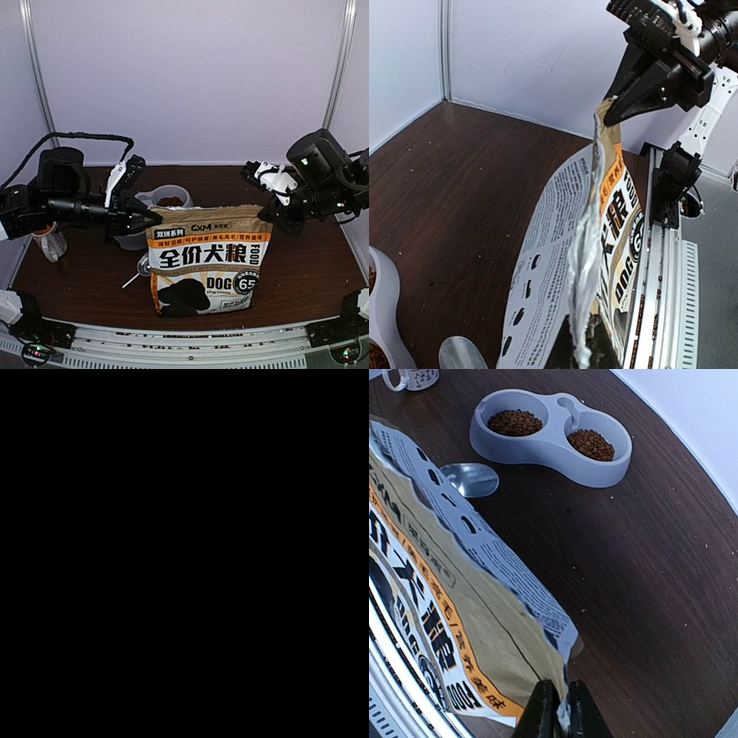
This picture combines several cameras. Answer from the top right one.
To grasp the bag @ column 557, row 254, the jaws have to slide left.
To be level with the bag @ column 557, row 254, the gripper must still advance 10.8 cm.
